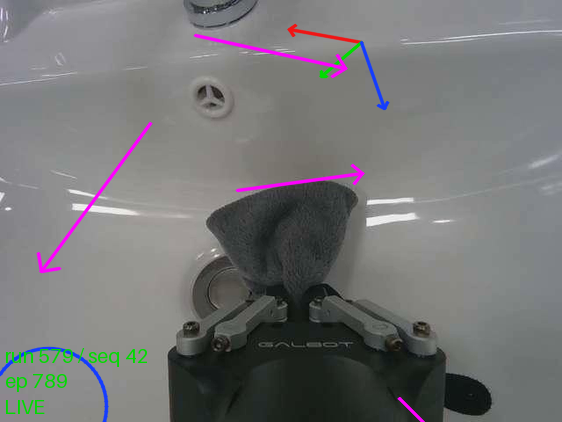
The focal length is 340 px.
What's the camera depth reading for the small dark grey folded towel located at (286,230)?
7.3 in

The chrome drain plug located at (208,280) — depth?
10.5 in

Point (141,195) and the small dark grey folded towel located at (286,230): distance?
6.2 in

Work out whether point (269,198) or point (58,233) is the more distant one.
point (58,233)

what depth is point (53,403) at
9.4 in

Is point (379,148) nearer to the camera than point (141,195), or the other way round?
point (379,148)

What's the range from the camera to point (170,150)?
10.1 in

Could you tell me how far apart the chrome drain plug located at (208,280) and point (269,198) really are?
4.2 in

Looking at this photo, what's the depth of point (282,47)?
7.8 in

